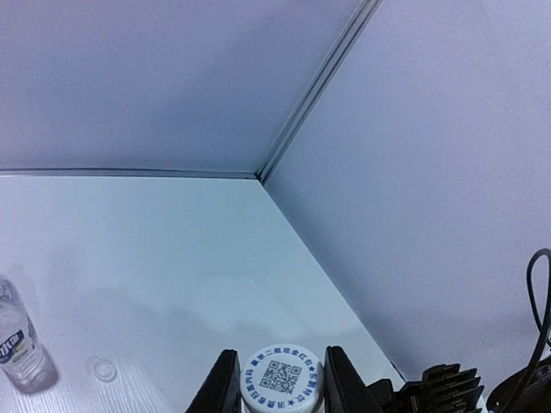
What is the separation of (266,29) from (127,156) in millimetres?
403

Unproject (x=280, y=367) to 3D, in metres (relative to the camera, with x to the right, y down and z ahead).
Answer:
(0.002, 0.045, 0.076)

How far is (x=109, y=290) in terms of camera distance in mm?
407

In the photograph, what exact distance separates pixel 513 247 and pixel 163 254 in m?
0.655

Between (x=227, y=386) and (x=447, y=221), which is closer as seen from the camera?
(x=227, y=386)

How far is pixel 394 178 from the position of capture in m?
0.618

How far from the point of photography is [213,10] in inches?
18.28

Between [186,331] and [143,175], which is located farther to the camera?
[143,175]

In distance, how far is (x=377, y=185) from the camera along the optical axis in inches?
25.56

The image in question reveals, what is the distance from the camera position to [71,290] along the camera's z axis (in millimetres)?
369

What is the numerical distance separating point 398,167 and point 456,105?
0.187 meters

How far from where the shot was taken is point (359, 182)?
681 mm

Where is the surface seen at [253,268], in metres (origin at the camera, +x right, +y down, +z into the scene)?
(-0.045, 0.126, 0.604)

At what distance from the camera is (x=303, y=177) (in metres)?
0.800

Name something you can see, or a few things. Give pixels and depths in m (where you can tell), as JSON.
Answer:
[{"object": "blue-and-white cap", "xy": [280, 381], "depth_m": 0.071}, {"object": "green-blue label", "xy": [15, 343]}]

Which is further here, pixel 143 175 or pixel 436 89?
pixel 143 175

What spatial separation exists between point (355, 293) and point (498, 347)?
362 millimetres

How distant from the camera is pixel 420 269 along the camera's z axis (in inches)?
22.68
